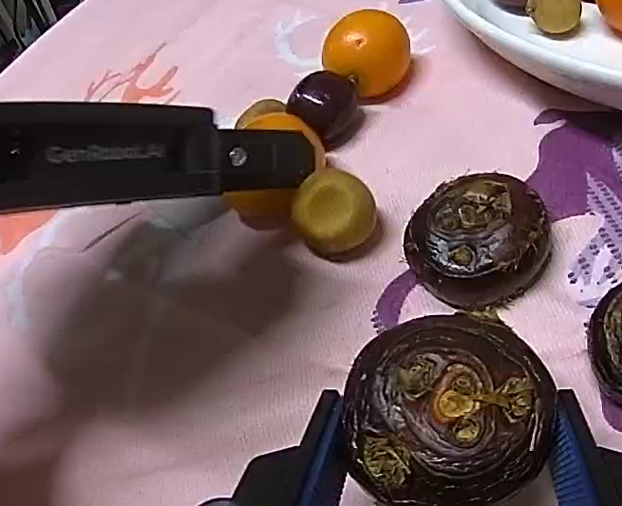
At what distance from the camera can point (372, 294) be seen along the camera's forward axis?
0.177m

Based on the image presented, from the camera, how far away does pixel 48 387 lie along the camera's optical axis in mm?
200

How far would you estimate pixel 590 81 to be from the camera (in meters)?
0.159

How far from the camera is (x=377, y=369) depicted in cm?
11.2

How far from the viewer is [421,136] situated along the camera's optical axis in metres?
0.214

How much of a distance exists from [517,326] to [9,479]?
17.9cm

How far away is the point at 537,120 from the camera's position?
0.193 metres

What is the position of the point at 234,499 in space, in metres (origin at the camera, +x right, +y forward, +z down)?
(-0.014, 0.089, 0.039)

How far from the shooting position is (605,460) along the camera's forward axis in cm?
8.4

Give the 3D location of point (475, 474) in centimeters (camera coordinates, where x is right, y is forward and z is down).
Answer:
(2.8, 9.8, 4.0)

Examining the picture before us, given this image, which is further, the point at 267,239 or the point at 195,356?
the point at 267,239

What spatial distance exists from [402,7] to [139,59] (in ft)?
0.555

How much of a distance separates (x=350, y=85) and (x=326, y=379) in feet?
0.387

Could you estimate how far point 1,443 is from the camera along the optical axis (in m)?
0.190

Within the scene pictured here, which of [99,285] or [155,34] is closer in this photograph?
[99,285]

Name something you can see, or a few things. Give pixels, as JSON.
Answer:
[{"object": "dark water chestnut", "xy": [449, 414]}]

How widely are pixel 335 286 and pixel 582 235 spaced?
0.078 metres

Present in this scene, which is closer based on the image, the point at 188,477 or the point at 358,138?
the point at 188,477
